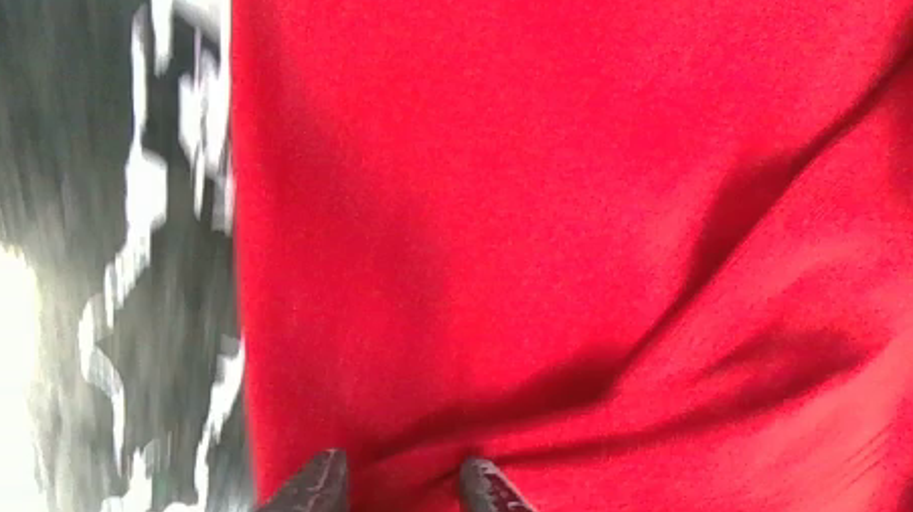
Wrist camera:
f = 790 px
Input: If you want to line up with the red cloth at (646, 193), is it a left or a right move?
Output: Right.
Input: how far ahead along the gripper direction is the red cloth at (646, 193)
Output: ~4.1 cm.
